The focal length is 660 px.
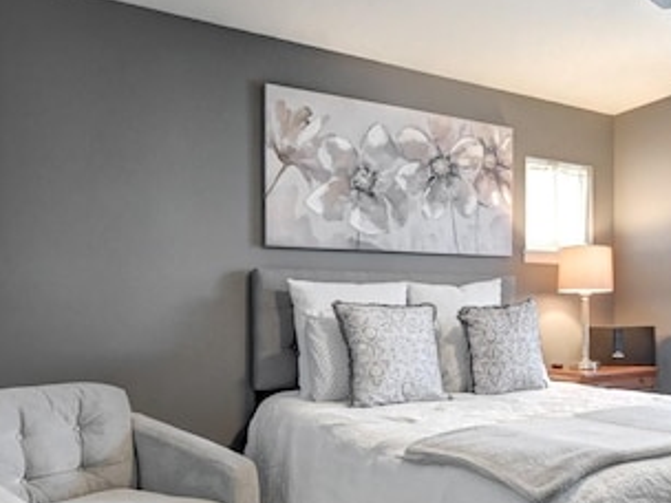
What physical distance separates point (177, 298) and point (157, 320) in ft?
0.44

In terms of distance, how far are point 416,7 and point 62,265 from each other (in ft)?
6.25

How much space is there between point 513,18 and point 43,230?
2.27 m

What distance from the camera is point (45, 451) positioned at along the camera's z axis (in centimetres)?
246

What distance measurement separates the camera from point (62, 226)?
122 inches

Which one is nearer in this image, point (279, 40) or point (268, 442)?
point (268, 442)

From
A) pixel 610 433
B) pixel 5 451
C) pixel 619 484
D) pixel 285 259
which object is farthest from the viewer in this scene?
pixel 285 259

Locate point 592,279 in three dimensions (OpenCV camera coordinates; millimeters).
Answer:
(1558, 162, 3821)

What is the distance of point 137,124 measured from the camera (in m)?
3.27

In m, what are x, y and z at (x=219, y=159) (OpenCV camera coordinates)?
(-0.52, -0.42, 3.40)

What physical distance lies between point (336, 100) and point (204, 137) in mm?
698

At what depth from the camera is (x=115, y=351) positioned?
312cm

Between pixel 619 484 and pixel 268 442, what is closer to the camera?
pixel 619 484

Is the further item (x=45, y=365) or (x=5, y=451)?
(x=45, y=365)

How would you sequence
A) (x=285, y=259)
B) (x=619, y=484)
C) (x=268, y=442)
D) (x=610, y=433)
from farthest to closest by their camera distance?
(x=285, y=259)
(x=268, y=442)
(x=610, y=433)
(x=619, y=484)

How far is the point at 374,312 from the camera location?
2.93m

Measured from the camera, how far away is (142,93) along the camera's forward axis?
3.30 m

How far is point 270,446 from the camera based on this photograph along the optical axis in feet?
9.05

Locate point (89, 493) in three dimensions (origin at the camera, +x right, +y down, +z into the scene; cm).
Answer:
(-86, 88, 248)

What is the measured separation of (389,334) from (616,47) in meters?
1.96

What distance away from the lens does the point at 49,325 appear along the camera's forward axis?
9.93ft

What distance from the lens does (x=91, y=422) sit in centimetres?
264

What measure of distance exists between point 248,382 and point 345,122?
142 cm
